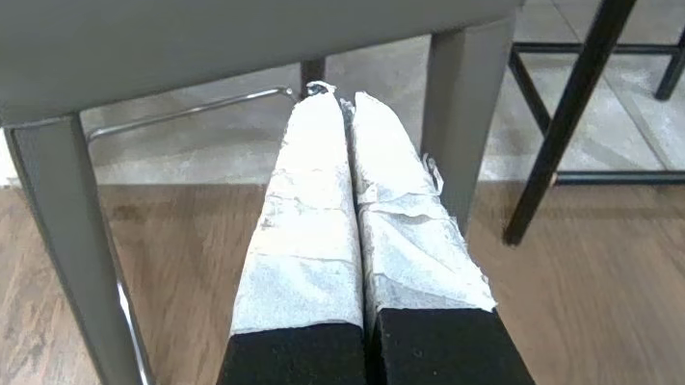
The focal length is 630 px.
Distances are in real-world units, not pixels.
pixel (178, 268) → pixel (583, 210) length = 26.1 inches.
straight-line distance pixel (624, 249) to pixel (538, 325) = 8.7 inches.
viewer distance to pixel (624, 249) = 40.2 inches.
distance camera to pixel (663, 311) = 37.2 inches.
